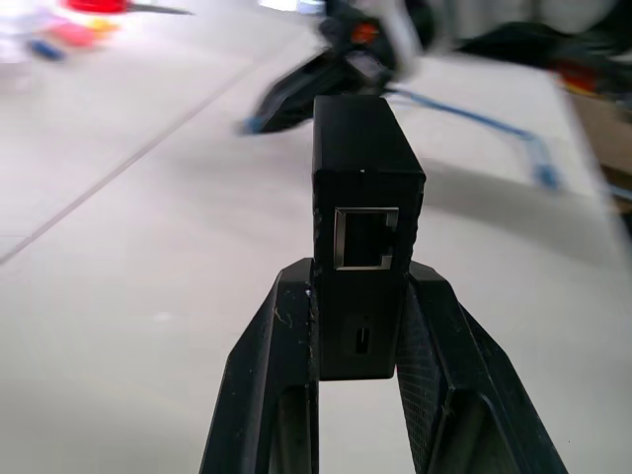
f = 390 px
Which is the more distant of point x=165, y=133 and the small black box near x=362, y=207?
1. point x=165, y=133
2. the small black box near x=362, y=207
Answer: 1. point x=165, y=133
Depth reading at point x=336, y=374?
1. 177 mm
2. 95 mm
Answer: 2. 95 mm
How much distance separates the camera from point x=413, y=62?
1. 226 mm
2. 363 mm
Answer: 1. 226 mm
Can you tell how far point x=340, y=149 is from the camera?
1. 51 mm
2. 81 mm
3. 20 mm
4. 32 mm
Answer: 2. 81 mm
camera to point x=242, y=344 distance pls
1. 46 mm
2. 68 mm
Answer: 2. 68 mm
